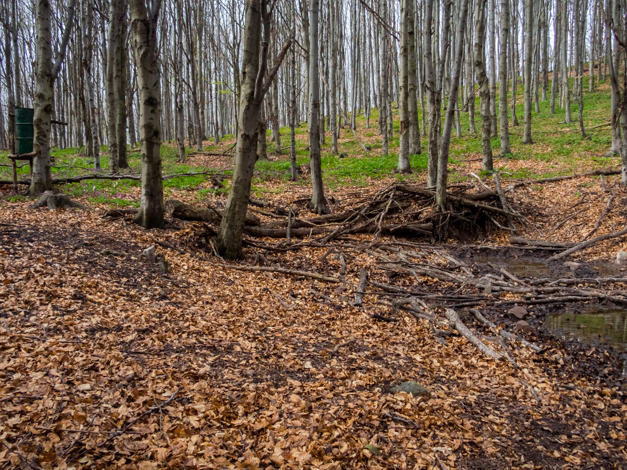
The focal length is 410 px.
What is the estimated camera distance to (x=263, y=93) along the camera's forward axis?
6761 mm

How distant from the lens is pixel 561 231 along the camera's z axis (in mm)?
9519

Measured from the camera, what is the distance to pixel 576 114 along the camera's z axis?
23.1 meters

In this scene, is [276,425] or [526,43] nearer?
[276,425]

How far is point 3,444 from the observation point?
92.8 inches

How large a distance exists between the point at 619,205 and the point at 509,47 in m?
27.1

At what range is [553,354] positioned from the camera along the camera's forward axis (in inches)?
187

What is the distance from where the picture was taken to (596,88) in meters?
30.6

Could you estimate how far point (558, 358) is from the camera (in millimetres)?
4686

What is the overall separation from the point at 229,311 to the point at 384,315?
2.13 metres

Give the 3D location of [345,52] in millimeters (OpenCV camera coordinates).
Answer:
(2599, -14798, 32882)

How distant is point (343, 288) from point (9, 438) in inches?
190

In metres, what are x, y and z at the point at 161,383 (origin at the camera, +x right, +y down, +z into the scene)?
(-1.20, 1.17, 3.30)

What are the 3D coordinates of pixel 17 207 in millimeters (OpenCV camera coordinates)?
(-5615, -517, 8013)

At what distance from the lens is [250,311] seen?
541cm

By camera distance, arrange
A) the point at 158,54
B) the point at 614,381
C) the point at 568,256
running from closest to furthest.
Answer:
1. the point at 614,381
2. the point at 568,256
3. the point at 158,54

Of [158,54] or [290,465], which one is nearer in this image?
[290,465]

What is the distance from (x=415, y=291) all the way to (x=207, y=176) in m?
9.71

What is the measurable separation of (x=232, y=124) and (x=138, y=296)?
43480 millimetres

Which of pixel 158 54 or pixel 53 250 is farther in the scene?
pixel 158 54

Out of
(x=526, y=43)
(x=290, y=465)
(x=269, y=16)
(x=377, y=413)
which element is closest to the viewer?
(x=290, y=465)

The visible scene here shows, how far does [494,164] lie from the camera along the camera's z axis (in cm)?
1500

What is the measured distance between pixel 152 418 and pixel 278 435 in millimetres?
882
